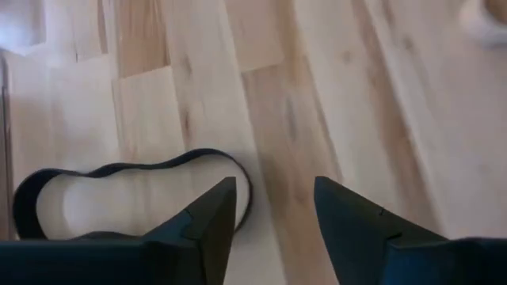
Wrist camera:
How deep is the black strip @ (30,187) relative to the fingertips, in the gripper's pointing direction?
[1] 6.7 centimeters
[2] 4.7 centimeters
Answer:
[2] 4.7 centimeters
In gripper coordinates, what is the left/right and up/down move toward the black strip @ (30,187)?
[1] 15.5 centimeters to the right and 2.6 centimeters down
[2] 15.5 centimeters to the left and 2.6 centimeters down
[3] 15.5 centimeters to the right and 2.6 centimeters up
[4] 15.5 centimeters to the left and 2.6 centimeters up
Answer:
[2] 15.5 centimeters to the left and 2.6 centimeters down
